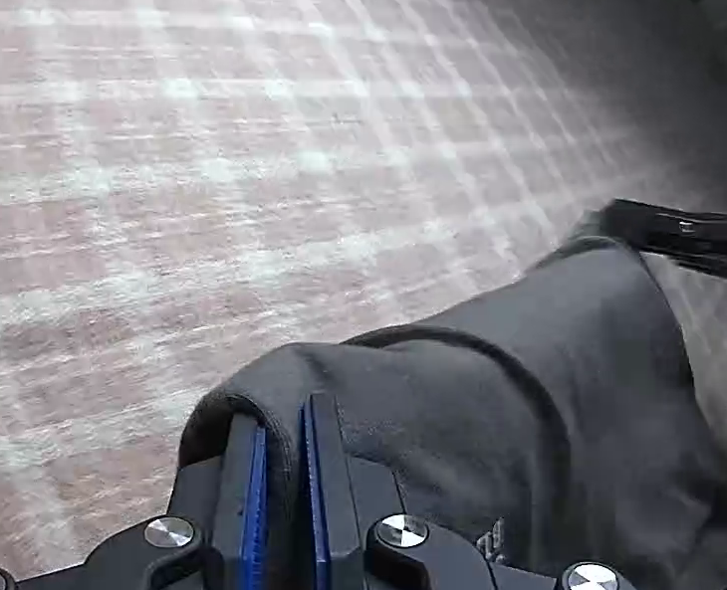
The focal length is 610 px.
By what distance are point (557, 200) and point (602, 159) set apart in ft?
0.334

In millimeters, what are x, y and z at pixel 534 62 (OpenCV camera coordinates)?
(128, -166, 414)

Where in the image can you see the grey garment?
(507, 412)

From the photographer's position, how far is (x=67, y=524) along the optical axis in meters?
0.132

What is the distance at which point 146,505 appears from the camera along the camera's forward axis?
14.5cm

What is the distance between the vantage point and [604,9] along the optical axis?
608 mm

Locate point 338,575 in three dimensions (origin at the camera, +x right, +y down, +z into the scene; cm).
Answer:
(-0.2, 3.5, 7.1)

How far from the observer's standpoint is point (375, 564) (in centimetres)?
7.3

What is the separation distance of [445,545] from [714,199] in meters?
0.626

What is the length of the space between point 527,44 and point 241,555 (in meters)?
0.433

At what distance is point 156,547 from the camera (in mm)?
68

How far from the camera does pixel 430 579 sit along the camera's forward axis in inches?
2.64

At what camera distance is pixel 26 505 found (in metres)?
0.127

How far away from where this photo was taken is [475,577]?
0.068m
